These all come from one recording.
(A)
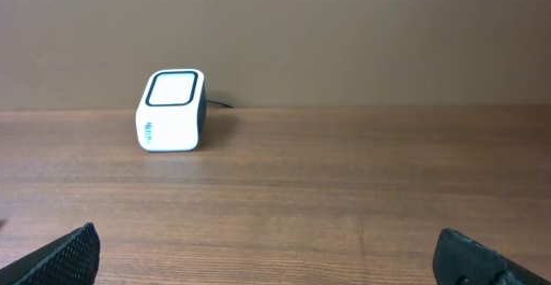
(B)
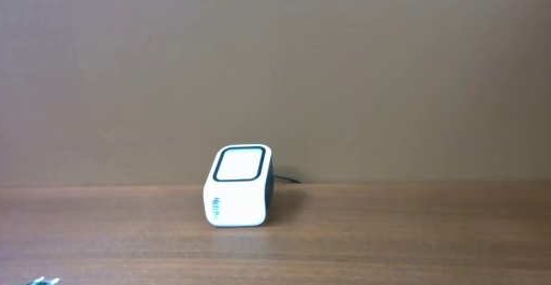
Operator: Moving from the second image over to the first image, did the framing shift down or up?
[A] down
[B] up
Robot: [A]
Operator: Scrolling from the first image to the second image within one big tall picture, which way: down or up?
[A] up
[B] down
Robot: [A]
